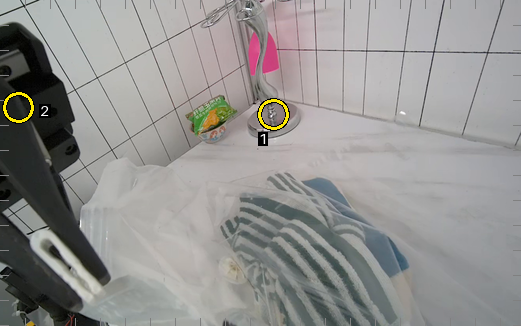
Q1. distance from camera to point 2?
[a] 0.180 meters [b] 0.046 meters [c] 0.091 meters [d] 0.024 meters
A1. c

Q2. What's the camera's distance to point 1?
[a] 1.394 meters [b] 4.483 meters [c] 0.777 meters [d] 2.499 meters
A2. c

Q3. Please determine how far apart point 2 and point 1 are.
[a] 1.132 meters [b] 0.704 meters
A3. b

